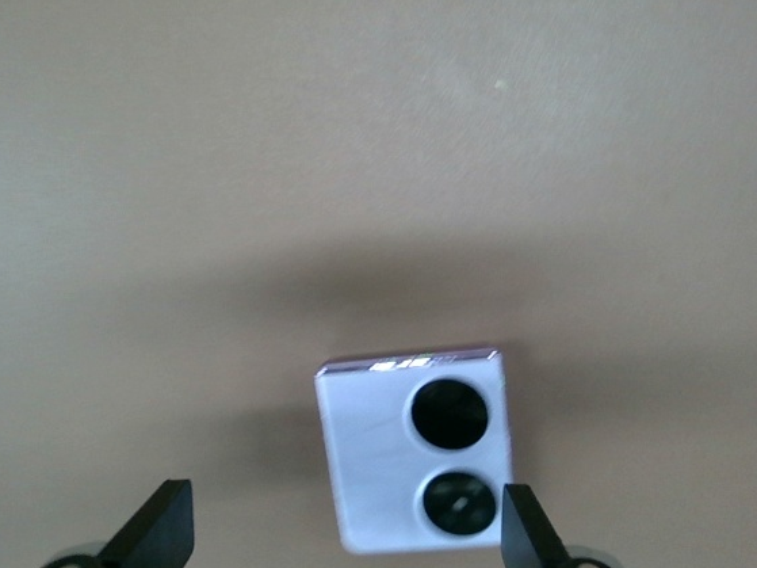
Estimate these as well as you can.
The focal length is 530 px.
Q: Which direction and how far sideways to align the fingertips with the lavender-white phone seen at (413,448)?
A: 2.3 cm right
Q: What is the depth value of the lavender-white phone seen at (413,448)?
A: 21.1 cm
